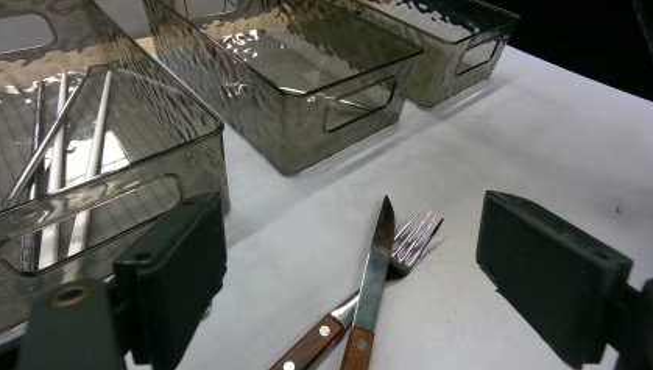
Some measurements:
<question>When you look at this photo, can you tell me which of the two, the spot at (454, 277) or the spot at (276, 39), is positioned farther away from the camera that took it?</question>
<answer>The spot at (276, 39).</answer>
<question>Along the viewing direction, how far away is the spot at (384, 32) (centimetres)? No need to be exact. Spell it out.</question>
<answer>Thirty-two centimetres.</answer>
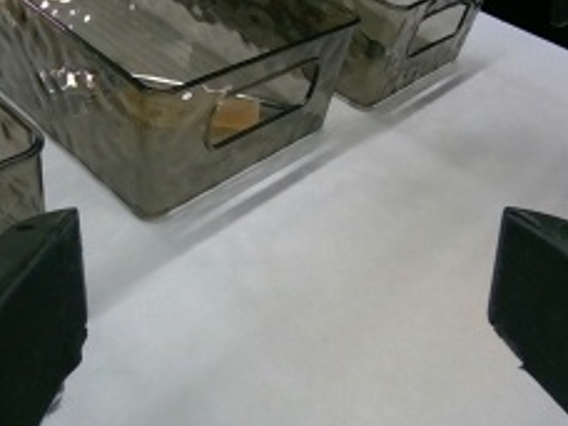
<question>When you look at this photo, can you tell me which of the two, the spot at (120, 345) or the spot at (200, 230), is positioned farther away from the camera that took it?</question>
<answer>The spot at (200, 230).</answer>
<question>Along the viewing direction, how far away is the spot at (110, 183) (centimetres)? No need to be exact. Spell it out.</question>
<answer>Twenty-seven centimetres.</answer>
